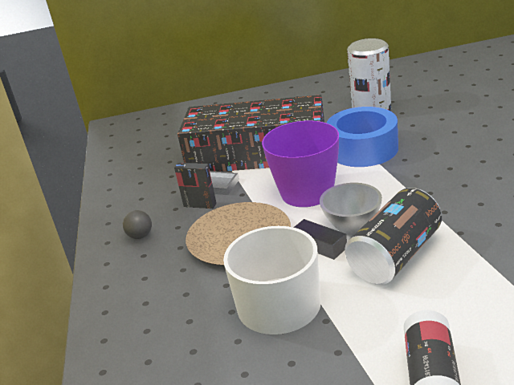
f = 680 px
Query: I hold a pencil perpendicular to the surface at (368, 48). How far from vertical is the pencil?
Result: 2°
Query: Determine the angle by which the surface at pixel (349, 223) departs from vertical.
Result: 21°
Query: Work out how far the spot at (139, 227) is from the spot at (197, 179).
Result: 108 mm
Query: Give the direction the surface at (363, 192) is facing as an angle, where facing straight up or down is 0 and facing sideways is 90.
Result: 73°
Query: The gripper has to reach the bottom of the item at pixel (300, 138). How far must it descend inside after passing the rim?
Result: 85 mm
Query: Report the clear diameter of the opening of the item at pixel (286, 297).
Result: 96 mm
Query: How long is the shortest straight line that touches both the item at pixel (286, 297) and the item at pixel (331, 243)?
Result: 50 mm
